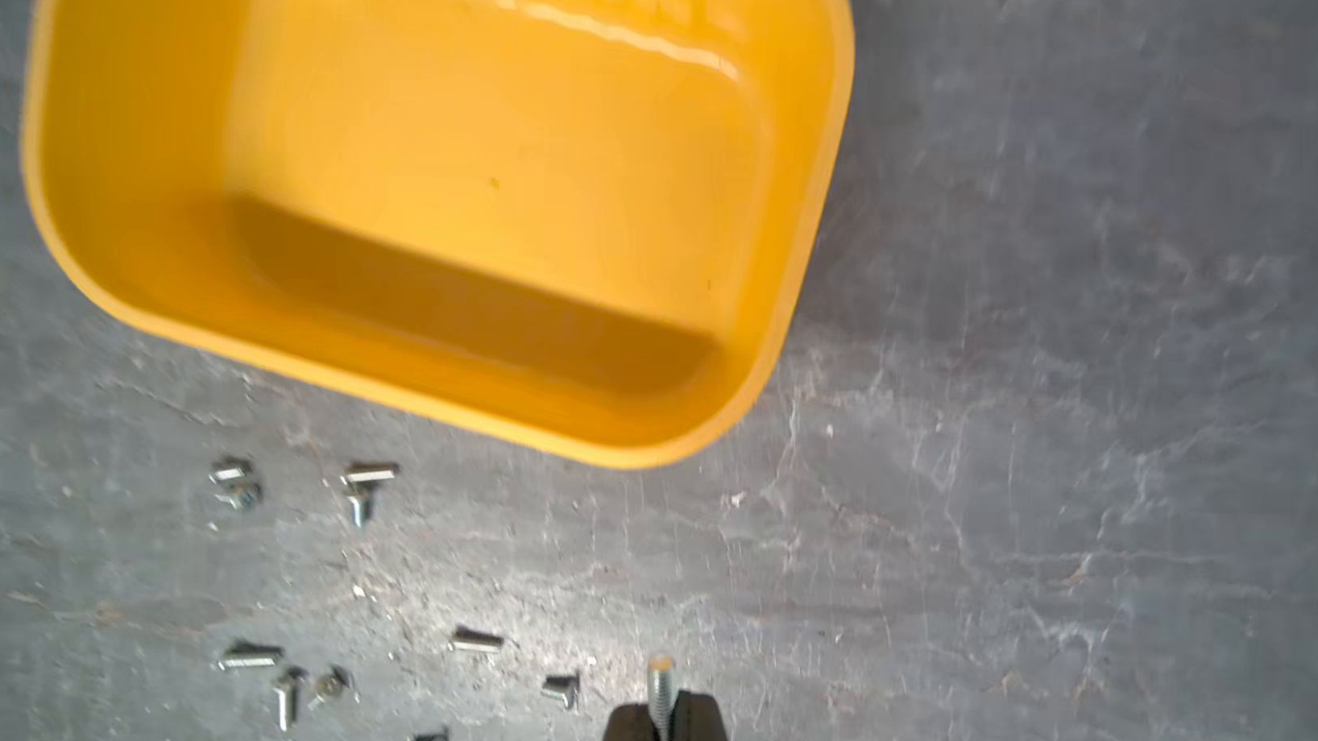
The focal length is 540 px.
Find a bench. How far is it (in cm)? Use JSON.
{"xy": [1071, 556], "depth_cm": 23.4}
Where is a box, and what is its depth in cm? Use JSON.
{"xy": [150, 222], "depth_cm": 19.9}
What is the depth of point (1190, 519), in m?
0.23
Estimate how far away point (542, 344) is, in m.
0.23
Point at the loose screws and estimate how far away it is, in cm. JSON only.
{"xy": [478, 640], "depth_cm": 24.6}
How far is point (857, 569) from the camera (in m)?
0.24
